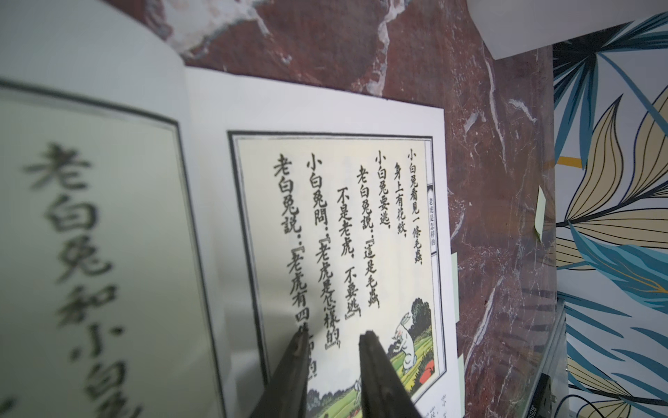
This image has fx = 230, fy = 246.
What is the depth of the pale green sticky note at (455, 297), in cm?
18.3
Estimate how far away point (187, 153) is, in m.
0.070
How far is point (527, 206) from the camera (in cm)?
32.3
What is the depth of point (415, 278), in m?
0.150
